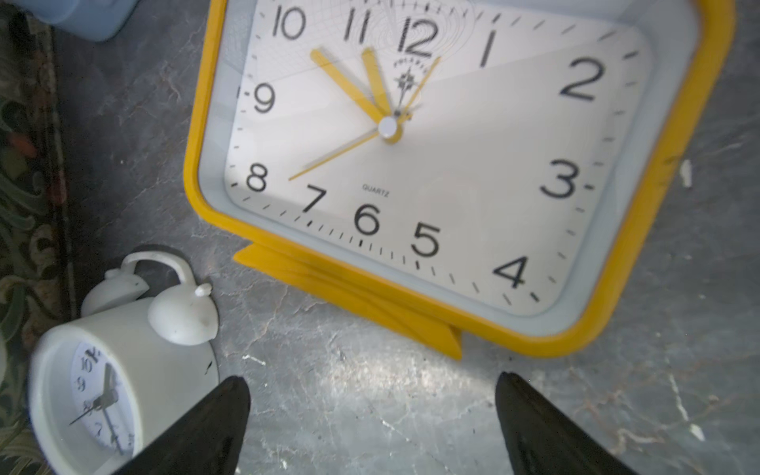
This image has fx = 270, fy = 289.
- Suppose the alarm clock at (x=436, y=152) and the thin white carrying handle at (x=159, y=256) trade spots. Would the alarm clock at (x=436, y=152) then be the one farther left in the image?
= yes
- Sweeping a sheet leftward across the whole view, which ends up covered first: the thin white carrying handle at (x=159, y=256) or the alarm clock at (x=436, y=152)?
= the alarm clock
